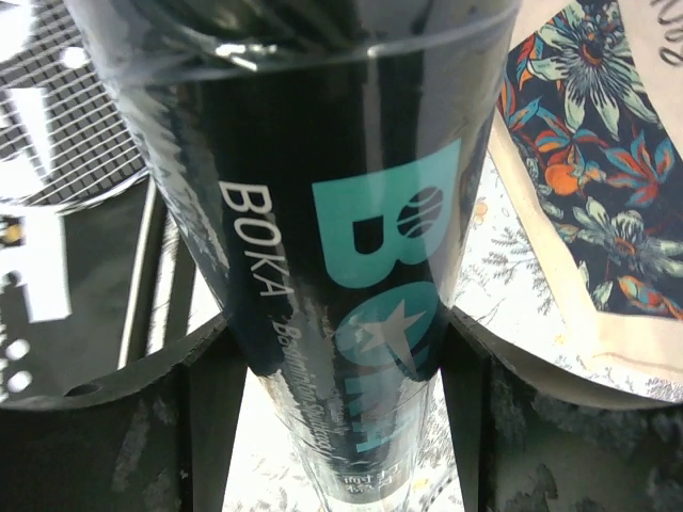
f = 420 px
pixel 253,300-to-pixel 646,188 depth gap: 16.8 centimetres
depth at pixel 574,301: 37.8 centimetres
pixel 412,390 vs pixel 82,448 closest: pixel 82,448
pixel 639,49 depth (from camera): 21.7 centimetres
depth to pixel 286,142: 6.0 centimetres
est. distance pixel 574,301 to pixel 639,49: 22.5 centimetres
